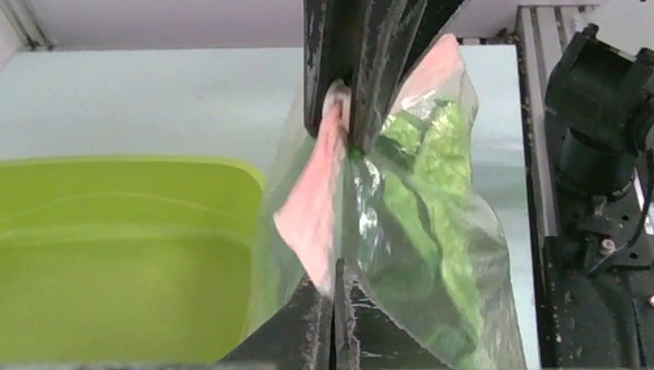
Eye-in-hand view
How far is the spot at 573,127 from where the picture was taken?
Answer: roughly 43.2cm
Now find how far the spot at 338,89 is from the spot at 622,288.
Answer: roughly 36.3cm
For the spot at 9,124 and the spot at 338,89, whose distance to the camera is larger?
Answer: the spot at 9,124
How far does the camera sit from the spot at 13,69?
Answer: roughly 80.4cm
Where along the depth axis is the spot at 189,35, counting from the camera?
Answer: roughly 84.7cm
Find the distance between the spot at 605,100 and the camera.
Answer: roughly 40.3cm
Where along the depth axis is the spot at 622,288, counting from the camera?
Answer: roughly 43.2cm
